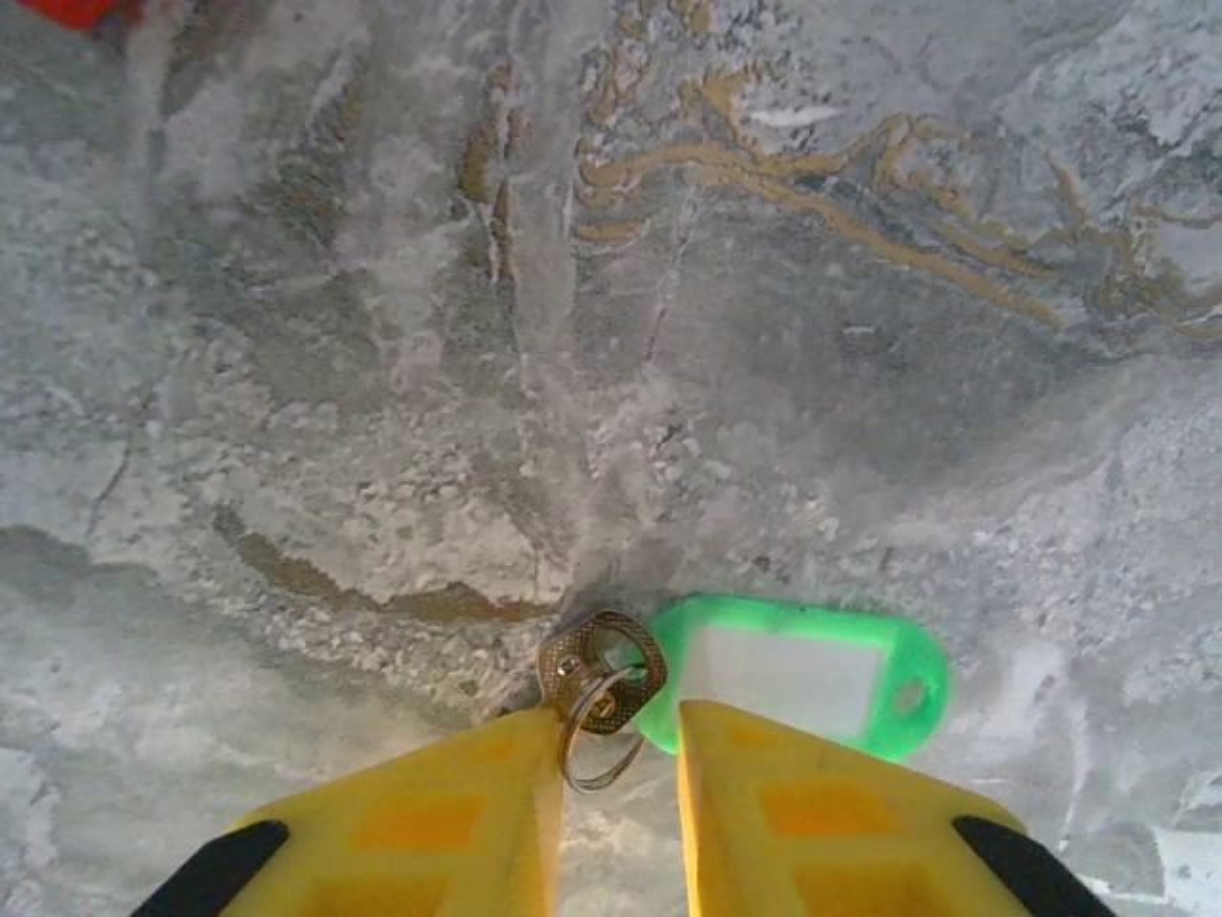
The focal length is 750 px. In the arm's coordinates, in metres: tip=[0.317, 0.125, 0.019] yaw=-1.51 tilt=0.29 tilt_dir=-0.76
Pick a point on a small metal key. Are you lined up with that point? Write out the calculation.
Small metal key: pixel (596, 692)
Spot straight below the gripper: (618, 732)
Error right in the image ≈ -0.003 m
Error up in the image ≈ 0.007 m
Image right, in the arm's axes = (cos(yaw), sin(yaw)) = (cos(-1.51), sin(-1.51)) = (0.061, -0.998)
Image up, in the arm's axes = (-sin(yaw), cos(yaw)) = (0.998, 0.061)
Move = error right × image right + error up × image up = -0.003 × (0.061, -0.998) + 0.007 × (0.998, 0.061) = (0.007, 0.003) m
New position = tip + move = (0.317, 0.125) + (0.007, 0.003) = (0.324, 0.128) m
Distance to move = √(0.007² + 0.003²) = 0.008 m
Lined up (within 0.02 m)? 0.008 < 0.02, so yes
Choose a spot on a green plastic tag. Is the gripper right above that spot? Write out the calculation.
Green plastic tag: pixel (854, 679)
Spot straight below the gripper: (618, 732)
Error right in the image ≈ 0.034 m
Error up in the image ≈ 0.002 m
Image right, in the arm's axes = (cos(yaw), sin(yaw)) = (cos(-1.51), sin(-1.51)) = (0.061, -0.998)
Image up, in the arm's axes = (-sin(yaw), cos(yaw)) = (0.998, 0.061)
Move = error right × image right + error up × image up = 0.034 × (0.061, -0.998) + 0.002 × (0.998, 0.061) = (0.004, -0.034) m
New position = tip + move = (0.317, 0.125) + (0.004, -0.034) = (0.321, 0.091) m
Distance to move = √(0.004² + (-0.034)²) = 0.034 m
Lined up (within 0.02 m)? 0.034 ≥ 0.02, so no
